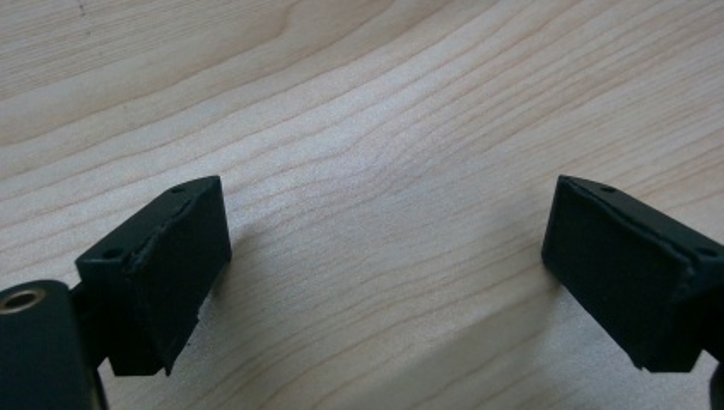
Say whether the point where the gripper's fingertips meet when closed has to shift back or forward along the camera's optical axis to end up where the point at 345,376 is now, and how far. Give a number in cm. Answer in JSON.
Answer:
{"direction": "back", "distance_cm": 1.9}

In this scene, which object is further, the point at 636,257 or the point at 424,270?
the point at 424,270

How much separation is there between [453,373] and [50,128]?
0.467 feet

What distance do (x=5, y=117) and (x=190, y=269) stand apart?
3.93 inches

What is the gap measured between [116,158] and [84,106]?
0.080 feet

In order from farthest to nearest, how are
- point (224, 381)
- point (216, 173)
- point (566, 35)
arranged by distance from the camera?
point (566, 35), point (216, 173), point (224, 381)

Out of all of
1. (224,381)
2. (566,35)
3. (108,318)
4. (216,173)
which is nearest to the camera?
(108,318)

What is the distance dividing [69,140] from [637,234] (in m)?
0.153

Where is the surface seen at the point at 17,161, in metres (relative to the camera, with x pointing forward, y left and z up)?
(0.113, 0.106, 0.014)

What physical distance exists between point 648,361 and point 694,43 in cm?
13.5

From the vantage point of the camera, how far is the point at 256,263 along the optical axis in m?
0.103

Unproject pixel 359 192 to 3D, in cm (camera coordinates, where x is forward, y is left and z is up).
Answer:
(11.2, 0.1, 0.4)

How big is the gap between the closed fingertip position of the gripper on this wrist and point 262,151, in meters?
0.046

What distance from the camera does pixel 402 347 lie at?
95mm

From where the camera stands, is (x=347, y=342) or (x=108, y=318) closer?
(x=108, y=318)

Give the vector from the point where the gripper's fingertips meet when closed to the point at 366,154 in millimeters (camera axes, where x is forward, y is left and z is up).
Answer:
(5, 9, 18)

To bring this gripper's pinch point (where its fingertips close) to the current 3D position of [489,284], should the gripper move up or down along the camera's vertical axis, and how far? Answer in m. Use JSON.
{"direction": "down", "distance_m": 0.020}

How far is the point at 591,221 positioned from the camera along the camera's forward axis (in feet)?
0.249

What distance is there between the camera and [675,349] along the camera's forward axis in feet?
0.204

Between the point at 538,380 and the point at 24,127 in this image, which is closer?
the point at 538,380

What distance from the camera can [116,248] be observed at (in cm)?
6.2

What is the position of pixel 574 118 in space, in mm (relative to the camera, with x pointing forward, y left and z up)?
(123, -71, 29)

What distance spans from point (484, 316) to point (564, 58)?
9.8cm

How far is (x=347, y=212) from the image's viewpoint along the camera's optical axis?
10.9cm

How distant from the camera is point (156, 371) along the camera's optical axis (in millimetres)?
67

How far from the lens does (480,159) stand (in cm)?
11.7

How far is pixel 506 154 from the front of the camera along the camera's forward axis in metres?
0.117
